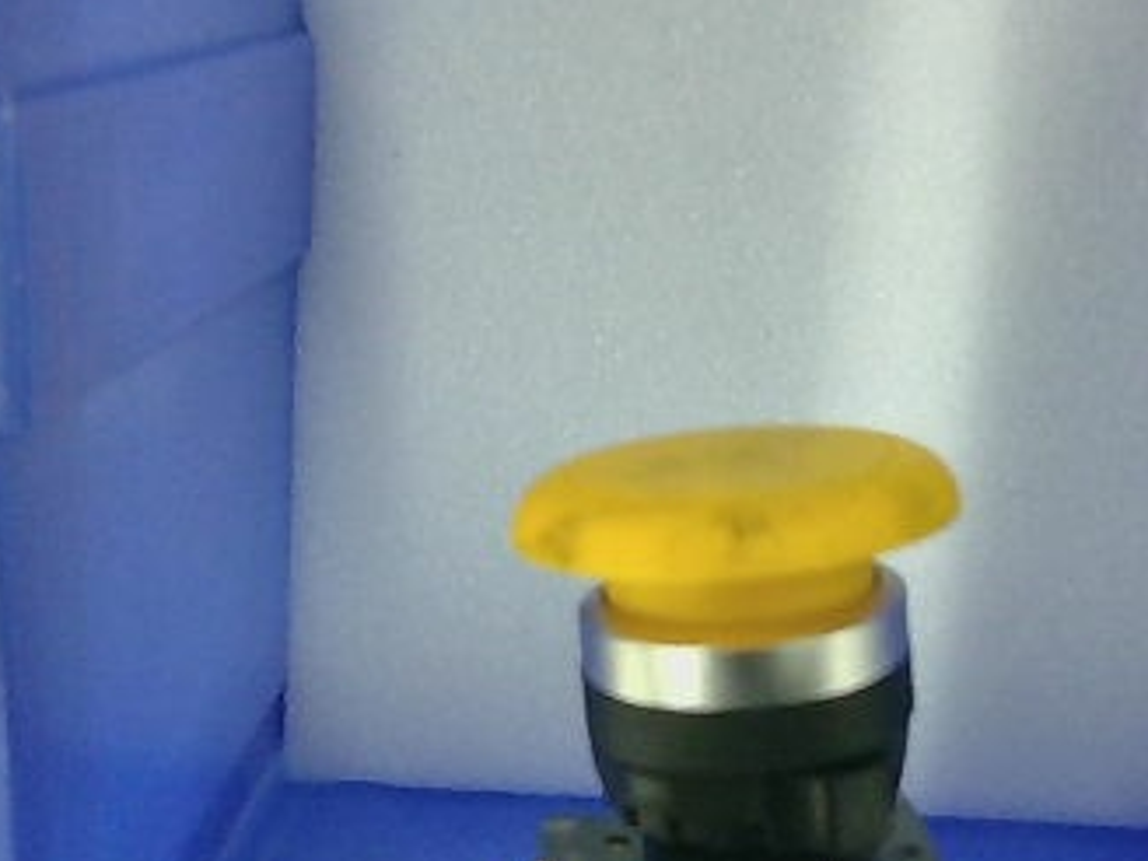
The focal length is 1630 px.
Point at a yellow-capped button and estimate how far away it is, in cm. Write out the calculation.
Pixel: (722, 537)
Edge pixels: (516, 535), (922, 535)
Size in the image = 922 − 516 = 406 px
Actual size ≈ 3.7 cm
Depth = focal length × actual size / size in the image = 1630 × 3.7 / 406 = 14.9 cm
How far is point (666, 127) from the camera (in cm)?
24.9
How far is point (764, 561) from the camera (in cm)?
14.0
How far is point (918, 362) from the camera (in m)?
0.258
